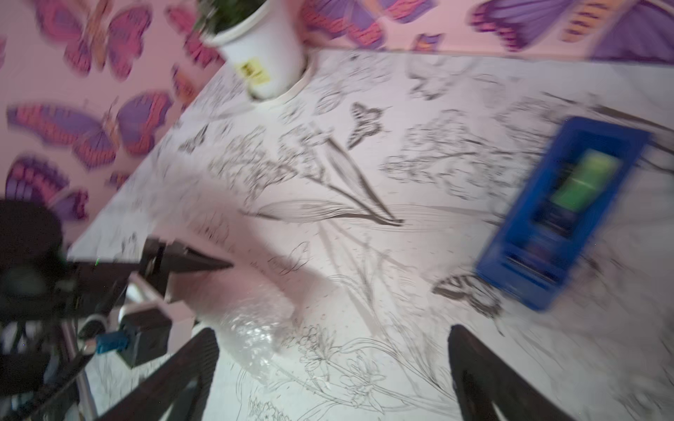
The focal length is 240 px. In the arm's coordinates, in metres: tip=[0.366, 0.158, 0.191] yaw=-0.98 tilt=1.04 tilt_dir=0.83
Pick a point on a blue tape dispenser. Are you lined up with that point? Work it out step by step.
Blue tape dispenser: pixel (532, 252)
Going straight down, the gripper lands at: (397, 350)
Offset right in the picture ≈ 0.123 m
Offset up in the picture ≈ 0.065 m
Picture right, in the arm's axes = (cos(yaw), sin(yaw)) = (cos(-0.98), sin(-0.98)) = (0.557, -0.830)
Picture up, in the arm's axes = (-sin(yaw), cos(yaw)) = (0.830, 0.557)
Move = offset right * picture right + offset up * picture up = 0.123 * (0.557, -0.830) + 0.065 * (0.830, 0.557) = (0.122, -0.066) m
Target = tip + move = (0.366, 0.158) + (0.122, -0.066) = (0.488, 0.092) m
Distance to move = sqrt(0.122^2 + (-0.066)^2) = 0.139 m
Lined up (within 0.02 m)? 0.139 >= 0.02, so no
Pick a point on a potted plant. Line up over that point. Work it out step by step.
Potted plant: pixel (246, 28)
Going straight down, the gripper lands at: (397, 350)
Offset right in the picture ≈ -0.164 m
Offset up in the picture ≈ 0.414 m
Picture right, in the arm's axes = (cos(yaw), sin(yaw)) = (cos(-0.98), sin(-0.98)) = (0.557, -0.830)
Picture up, in the arm's axes = (-sin(yaw), cos(yaw)) = (0.830, 0.557)
Move = offset right * picture right + offset up * picture up = -0.164 * (0.557, -0.830) + 0.414 * (0.830, 0.557) = (0.252, 0.367) m
Target = tip + move = (0.366, 0.158) + (0.252, 0.367) = (0.618, 0.525) m
Distance to move = sqrt(0.252^2 + 0.367^2) = 0.445 m
Lined up to begin with (within 0.02 m)? 0.445 >= 0.02, so no
